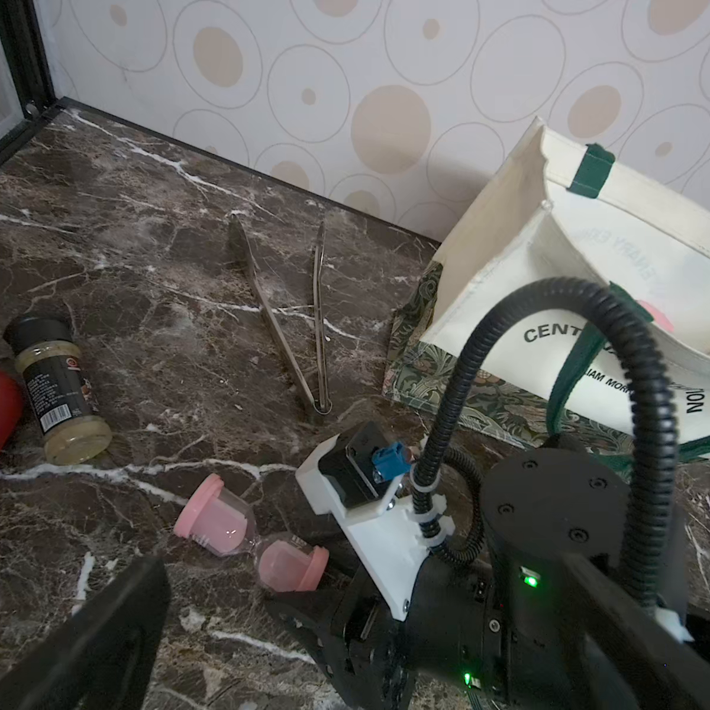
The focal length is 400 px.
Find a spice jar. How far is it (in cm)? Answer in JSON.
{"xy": [48, 356], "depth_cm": 28.7}
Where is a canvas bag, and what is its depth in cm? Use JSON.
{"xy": [533, 238], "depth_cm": 26.3}
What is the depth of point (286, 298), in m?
0.440
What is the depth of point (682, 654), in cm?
6.5
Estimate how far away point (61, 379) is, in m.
0.281
